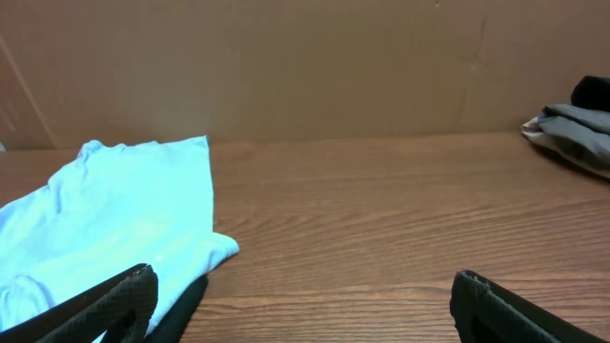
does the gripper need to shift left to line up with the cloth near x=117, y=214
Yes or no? Yes
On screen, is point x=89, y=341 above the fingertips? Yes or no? No
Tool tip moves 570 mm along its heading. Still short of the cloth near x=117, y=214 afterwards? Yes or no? No
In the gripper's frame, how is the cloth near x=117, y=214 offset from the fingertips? Left by 240 mm, then down by 149 mm, then forward by 256 mm
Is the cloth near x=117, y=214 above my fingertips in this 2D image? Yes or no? Yes
